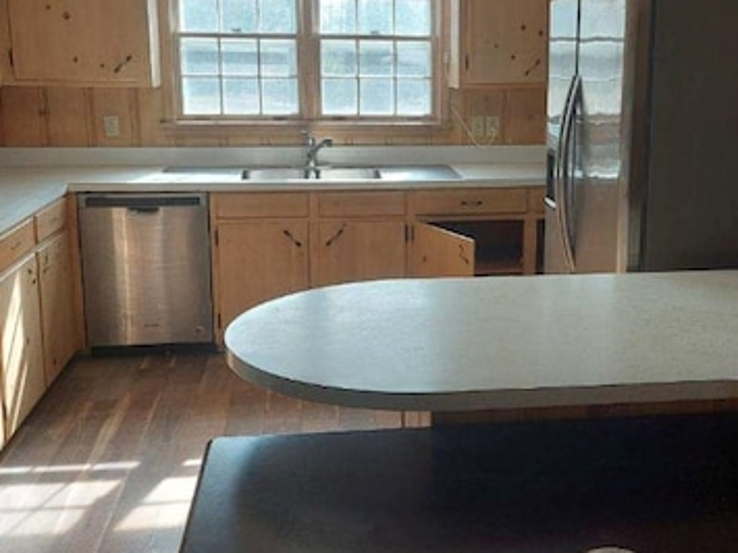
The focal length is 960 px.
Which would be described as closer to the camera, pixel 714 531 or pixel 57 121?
pixel 714 531

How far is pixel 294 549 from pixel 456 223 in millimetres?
3211

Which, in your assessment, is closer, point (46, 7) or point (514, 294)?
point (514, 294)

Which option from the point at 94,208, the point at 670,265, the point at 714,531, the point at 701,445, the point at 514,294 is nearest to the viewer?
the point at 714,531

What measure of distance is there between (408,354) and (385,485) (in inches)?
8.6

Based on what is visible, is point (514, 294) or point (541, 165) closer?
point (514, 294)

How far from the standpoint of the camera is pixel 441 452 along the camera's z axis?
5.39 feet

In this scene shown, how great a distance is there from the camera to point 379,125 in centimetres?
486

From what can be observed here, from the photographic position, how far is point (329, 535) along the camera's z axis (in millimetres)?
1387

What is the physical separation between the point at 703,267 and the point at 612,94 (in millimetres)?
498

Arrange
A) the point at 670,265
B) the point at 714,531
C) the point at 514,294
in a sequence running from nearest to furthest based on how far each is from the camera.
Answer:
the point at 714,531 < the point at 514,294 < the point at 670,265

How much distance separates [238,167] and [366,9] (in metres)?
1.03

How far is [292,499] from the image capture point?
4.92 feet

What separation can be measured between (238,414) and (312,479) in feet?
7.50

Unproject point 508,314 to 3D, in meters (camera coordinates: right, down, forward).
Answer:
(0.27, 0.08, 1.85)

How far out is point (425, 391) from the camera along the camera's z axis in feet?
4.74

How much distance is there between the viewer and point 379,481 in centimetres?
154

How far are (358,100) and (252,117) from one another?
54 cm

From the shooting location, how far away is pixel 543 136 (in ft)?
16.1

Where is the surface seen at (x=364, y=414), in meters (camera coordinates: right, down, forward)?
(-0.01, 0.55, 3.82)

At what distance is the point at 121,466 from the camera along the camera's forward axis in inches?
132

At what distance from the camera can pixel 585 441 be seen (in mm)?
1675

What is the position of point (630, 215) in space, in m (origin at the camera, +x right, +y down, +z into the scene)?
(0.65, -0.15, 2.34)
